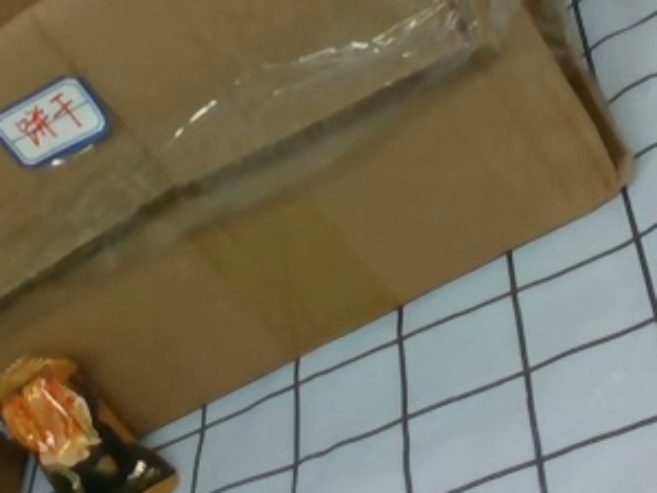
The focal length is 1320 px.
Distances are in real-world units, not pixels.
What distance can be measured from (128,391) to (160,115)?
15.0 cm

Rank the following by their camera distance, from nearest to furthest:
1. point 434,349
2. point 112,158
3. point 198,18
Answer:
point 198,18 < point 112,158 < point 434,349

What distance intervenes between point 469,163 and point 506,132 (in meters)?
0.02

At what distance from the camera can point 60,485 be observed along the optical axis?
53.7 centimetres

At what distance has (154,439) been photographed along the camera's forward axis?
561 mm

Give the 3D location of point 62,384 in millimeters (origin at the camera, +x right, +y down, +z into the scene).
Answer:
(-106, 55, 526)

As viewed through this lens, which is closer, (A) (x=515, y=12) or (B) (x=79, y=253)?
(A) (x=515, y=12)

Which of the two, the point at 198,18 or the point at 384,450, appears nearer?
the point at 198,18

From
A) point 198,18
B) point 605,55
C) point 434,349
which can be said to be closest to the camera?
point 198,18

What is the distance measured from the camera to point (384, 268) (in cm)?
51.2

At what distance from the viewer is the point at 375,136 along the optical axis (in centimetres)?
46.4

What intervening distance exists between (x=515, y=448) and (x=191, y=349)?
0.15m

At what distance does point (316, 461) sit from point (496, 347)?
0.08 meters

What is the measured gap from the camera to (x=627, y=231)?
1.609ft

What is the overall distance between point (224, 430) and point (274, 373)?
0.102 ft

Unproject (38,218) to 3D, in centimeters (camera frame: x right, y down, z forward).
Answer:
(-10.4, -1.0, 47.0)

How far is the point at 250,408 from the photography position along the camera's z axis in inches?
21.23

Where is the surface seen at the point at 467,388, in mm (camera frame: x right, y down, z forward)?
(50, 51, 479)

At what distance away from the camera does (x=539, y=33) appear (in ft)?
1.50

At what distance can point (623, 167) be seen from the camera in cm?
50.0

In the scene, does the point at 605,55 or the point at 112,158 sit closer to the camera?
the point at 112,158

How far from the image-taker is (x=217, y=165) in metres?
0.46

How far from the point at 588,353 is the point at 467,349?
50 mm
